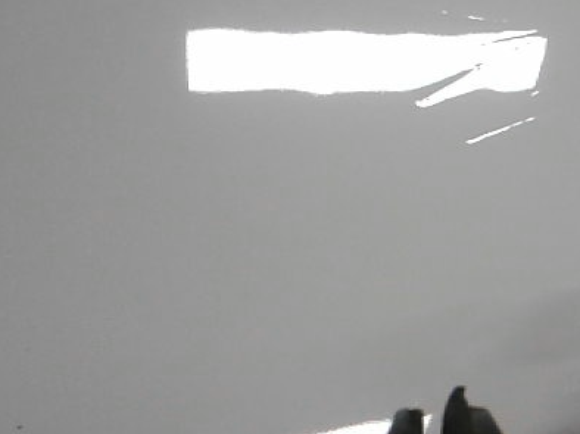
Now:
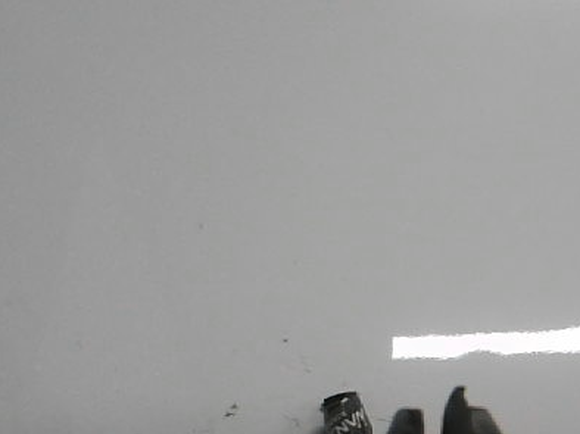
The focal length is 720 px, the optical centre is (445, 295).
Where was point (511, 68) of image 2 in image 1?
[241, 161]
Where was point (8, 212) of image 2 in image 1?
out of view
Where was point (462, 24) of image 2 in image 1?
[193, 124]
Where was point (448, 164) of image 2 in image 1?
[185, 246]
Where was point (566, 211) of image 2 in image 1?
[300, 282]
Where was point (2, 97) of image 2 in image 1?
out of view
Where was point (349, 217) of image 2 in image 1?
[86, 300]
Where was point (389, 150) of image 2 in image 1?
[126, 237]
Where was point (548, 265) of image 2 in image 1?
[287, 331]
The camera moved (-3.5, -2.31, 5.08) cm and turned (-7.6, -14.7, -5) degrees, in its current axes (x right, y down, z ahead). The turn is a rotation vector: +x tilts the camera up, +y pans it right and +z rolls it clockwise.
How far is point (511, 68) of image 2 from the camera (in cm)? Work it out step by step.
Same point in image 1: (241, 161)
Lens distortion: small
Corrected for the turn = (241, 161) rotated by (7.6, 14.7, 5) degrees = (444, 56)
Shift in x = 444 - 511 = -67 px
Pixels from centre = 444 - 445 = -1 px
Depth = (focal length × move right - pixels from centre × move ahead) / shift = (720 × (-3.5) - (-1) × 5.08) / (-67) = (-2520 - (-5.08)) / (-67) = -2514.92 / (-67) = 37.5 cm
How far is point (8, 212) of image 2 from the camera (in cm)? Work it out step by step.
Same point in image 1: out of view, so can't triangulate
Depth ≈ 34.8 cm
